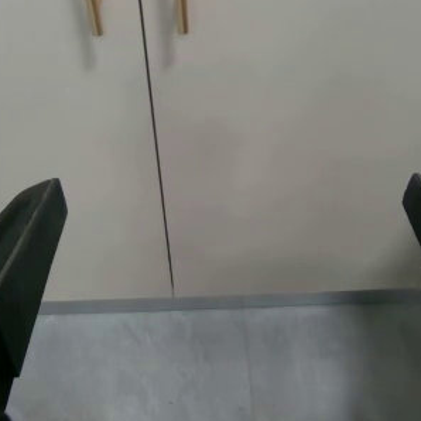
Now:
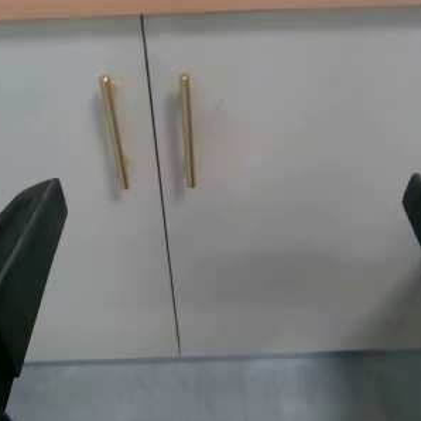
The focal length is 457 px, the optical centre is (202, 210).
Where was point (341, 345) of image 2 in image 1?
[358, 284]
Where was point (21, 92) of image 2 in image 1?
out of view
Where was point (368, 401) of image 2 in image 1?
[391, 352]
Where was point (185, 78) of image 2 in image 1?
out of view
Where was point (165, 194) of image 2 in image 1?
[152, 52]
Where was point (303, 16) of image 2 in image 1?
out of view
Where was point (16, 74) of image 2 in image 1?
out of view
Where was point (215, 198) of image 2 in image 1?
[214, 60]
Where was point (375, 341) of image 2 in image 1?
[401, 277]
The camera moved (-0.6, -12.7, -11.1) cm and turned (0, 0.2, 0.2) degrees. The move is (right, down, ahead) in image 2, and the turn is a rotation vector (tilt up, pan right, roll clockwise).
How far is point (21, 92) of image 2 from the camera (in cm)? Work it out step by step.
Same point in image 1: out of view, so can't triangulate
Depth by eye ~ 43.9 cm
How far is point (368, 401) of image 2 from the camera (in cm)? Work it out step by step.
Same point in image 1: (391, 352)
Lens distortion: small
Without the rotation = (391, 352) rotated by (0, -0.2, -0.2) degrees = (390, 351)
Parallax in y = 351 - 401 = -50 px
Pixels from centre = 351 - 210 = 141 px
Depth = (focal length * move down - pixels from centre * move ahead) / parallax = (457 * (-12.7) - 141 * (-11.1)) / (-50) = (-5803.9 - (-1565.1)) / (-50) = -4238.8 / (-50) = 84.8 cm
